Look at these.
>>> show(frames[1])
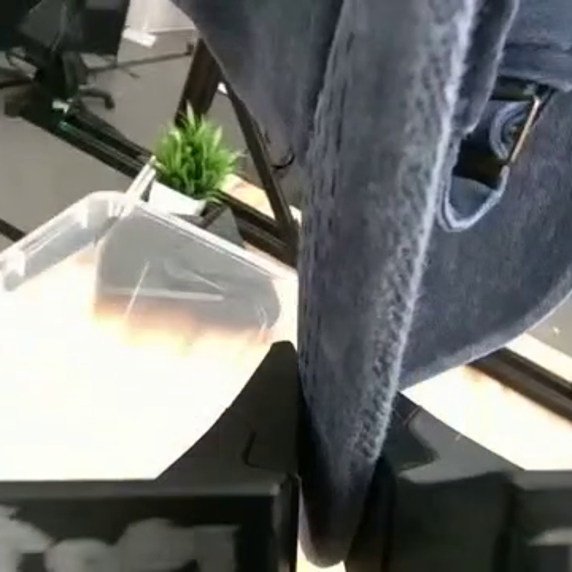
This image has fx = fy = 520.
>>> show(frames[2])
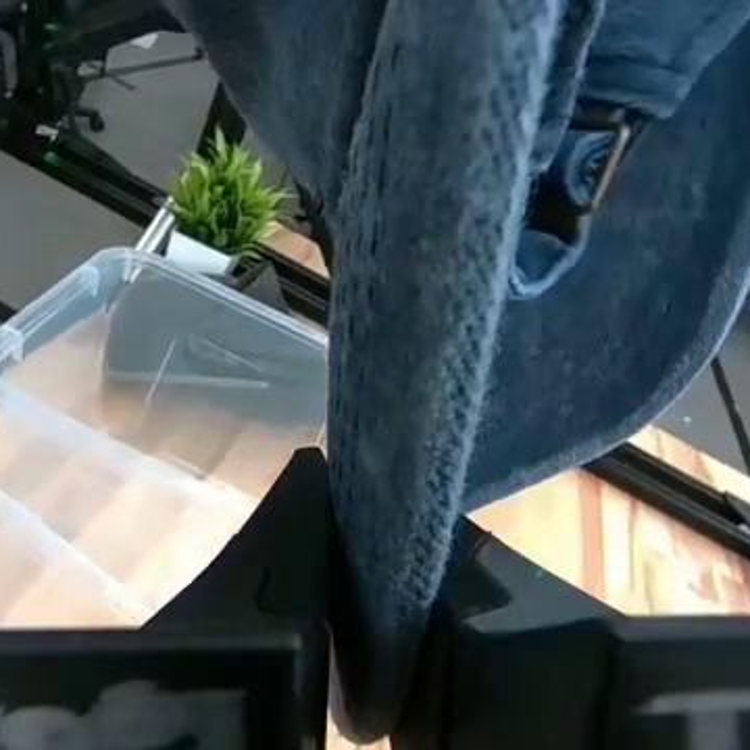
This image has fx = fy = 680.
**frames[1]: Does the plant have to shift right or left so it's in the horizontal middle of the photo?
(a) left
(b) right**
b

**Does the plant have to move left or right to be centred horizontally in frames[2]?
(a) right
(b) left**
a

